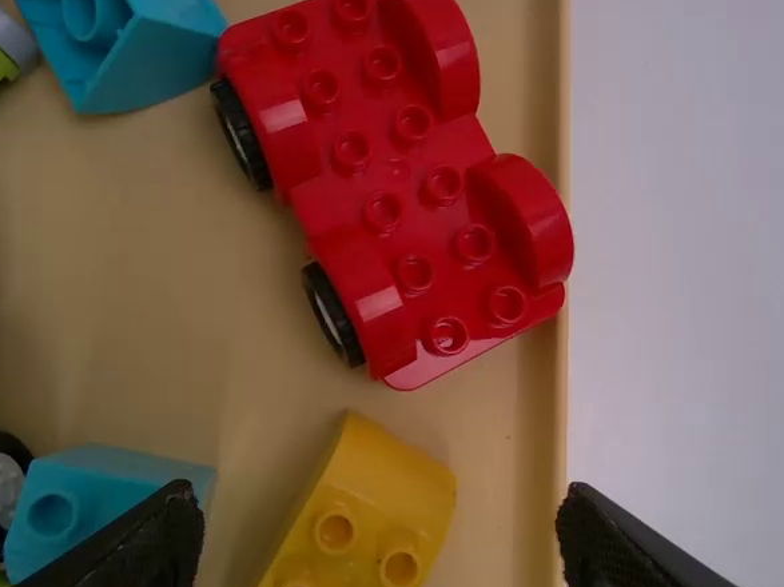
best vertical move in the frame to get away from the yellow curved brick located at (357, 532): up
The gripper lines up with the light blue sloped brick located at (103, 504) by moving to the left.
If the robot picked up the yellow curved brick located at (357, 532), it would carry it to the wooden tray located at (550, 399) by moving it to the right in the frame.
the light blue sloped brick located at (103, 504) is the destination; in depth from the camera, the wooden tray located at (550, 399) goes closer
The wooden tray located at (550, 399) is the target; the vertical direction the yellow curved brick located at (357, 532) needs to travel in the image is up.
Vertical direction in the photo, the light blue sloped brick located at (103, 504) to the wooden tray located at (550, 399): up.
